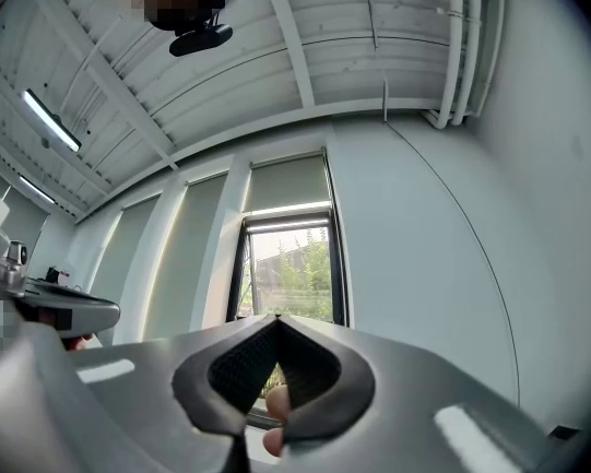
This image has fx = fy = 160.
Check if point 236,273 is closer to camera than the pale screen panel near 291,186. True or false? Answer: true
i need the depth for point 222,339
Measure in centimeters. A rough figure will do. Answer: The camera is 7 cm from point 222,339.
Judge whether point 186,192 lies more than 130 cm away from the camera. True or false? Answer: true
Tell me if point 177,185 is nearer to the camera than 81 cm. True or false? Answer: false
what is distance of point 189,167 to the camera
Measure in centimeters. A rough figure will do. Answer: Roughly 157 cm.
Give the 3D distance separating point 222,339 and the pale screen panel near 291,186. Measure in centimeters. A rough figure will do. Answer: The distance is about 137 cm.
